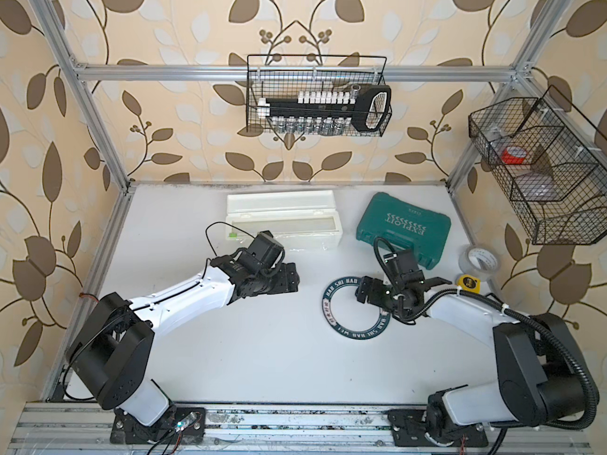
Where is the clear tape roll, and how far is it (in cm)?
(475, 261), 103.0 cm
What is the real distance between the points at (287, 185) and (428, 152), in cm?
48.9
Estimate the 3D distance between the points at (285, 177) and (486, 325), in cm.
84.7
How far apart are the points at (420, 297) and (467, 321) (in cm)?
11.1
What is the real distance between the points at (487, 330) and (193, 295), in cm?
44.2
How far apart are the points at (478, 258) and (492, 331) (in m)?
0.631
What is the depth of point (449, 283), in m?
0.658
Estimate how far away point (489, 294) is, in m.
0.947
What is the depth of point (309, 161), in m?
1.194
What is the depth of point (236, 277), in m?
0.611
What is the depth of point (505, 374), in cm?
46.7
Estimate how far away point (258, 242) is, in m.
0.680
